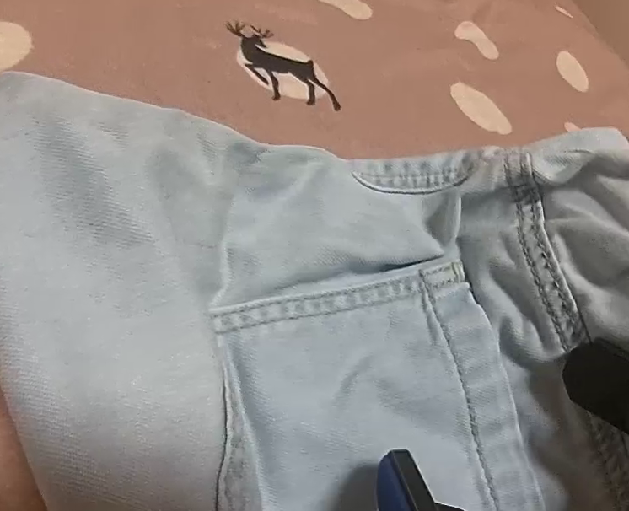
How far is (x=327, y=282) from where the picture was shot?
0.460ft

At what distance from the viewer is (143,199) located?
0.353 ft

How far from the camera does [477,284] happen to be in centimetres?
14.8

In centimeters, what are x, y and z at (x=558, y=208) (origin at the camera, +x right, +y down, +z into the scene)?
(7.1, -1.5, 14.0)

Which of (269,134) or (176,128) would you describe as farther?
(269,134)

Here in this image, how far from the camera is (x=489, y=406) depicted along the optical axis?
13.4 centimetres

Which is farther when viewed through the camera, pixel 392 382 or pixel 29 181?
pixel 392 382

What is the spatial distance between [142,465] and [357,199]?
9.7cm

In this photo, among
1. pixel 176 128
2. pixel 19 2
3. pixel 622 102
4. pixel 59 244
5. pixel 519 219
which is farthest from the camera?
pixel 622 102

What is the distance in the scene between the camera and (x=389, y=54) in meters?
0.43

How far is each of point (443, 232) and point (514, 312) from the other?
0.03m

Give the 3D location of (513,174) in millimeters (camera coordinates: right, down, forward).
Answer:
(59, -25, 147)

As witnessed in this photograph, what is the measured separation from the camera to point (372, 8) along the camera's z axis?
49.0cm

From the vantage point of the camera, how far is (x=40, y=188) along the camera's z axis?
99 millimetres

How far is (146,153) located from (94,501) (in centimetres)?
7.6

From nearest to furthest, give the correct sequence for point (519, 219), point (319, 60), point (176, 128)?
point (176, 128) → point (519, 219) → point (319, 60)

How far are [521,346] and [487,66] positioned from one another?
47.7 centimetres

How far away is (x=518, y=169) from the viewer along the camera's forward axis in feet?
0.48

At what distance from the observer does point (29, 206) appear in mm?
97

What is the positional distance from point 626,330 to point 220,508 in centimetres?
10.9

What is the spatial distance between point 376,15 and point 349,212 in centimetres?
41.2

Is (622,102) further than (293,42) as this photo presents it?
Yes

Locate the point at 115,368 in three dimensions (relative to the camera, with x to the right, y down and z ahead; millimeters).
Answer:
(-36, 20, 87)
